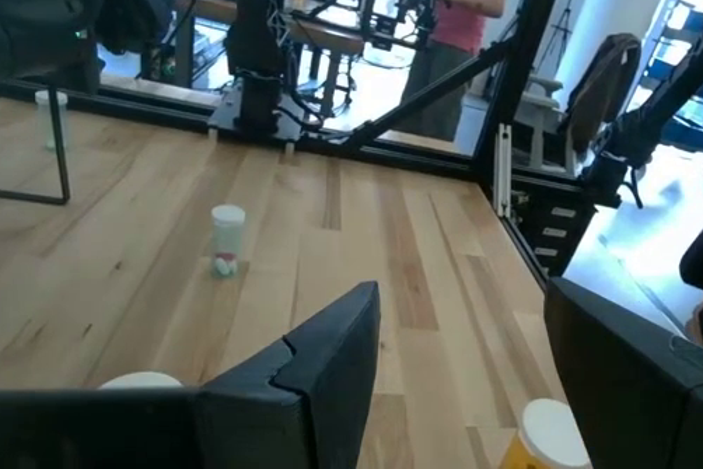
fingertips to the white cap @ 551,436 along approach axis = 10.7 cm
lateral correction for the white cap @ 551,436 = right: 6.5 cm
Own-frame vertical fingertip shift toward the white cap @ 551,436 = down
